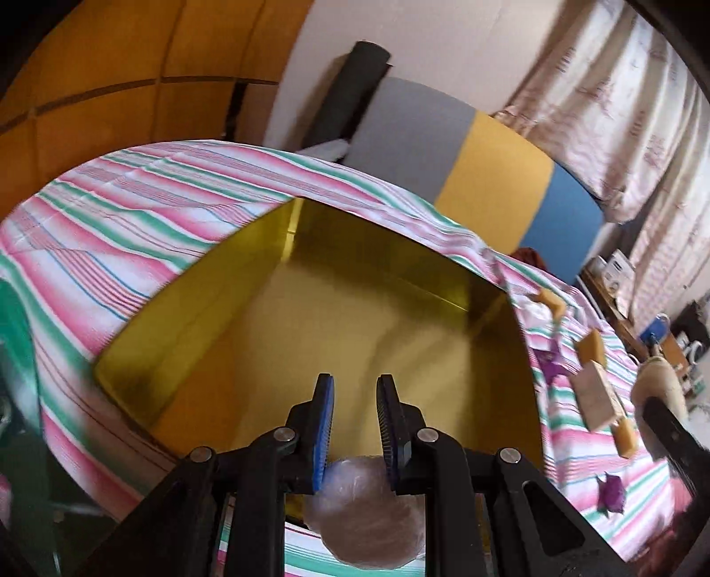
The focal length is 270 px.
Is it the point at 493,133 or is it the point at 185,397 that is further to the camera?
the point at 493,133

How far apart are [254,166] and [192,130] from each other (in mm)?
538

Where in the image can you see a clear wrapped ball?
(364, 515)

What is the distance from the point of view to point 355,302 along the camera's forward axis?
263 millimetres

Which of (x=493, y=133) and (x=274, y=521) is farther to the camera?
(x=493, y=133)

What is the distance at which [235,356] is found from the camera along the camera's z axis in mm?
181

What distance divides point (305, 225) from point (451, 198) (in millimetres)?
783

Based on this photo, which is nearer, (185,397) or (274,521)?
(274,521)

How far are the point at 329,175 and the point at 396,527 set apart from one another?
50.6 centimetres

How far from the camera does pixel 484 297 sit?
298 millimetres

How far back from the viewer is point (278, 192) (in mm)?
382

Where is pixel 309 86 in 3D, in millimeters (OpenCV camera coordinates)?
(-202, -1054, 948)

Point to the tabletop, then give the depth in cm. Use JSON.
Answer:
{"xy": [133, 213], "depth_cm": 23.7}

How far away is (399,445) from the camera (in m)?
0.074

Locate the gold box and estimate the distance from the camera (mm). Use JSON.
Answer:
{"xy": [311, 320], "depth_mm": 229}

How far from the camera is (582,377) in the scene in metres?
0.284

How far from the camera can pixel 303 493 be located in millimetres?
64

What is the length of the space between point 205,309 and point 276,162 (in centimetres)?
37.6

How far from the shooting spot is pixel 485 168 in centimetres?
81.2

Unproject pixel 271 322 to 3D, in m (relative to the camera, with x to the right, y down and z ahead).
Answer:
(-0.065, 0.010, 0.213)
